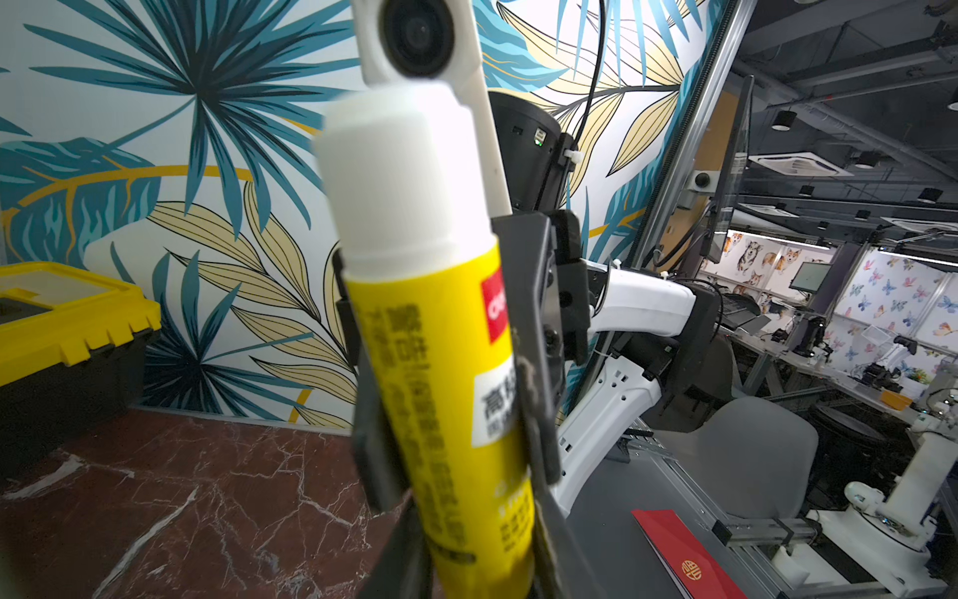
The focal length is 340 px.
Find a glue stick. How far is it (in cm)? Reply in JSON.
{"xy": [397, 154], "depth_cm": 4.0}
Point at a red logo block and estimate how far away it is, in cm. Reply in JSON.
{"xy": [494, 290], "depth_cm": 5.0}
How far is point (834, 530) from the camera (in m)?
0.683
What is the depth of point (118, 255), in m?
0.514
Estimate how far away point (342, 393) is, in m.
0.658
